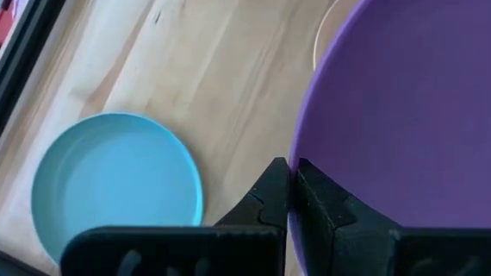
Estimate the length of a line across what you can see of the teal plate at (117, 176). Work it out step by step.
True size: about 17.7 cm
Edge pixels: (32, 200), (190, 158)
Apparent size = sqrt((190 - 32)^2 + (200 - 158)^2) = 163 px
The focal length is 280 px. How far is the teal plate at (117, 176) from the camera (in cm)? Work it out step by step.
Distance from the camera = focal length * true size / apparent size = 280 * 17.7 / 163 = 30.4 cm
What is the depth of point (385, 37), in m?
0.109
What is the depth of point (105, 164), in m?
0.311
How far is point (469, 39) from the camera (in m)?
0.122
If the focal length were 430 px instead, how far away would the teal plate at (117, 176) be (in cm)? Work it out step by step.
Distance from the camera = focal length * true size / apparent size = 430 * 17.7 / 163 = 46.7 cm
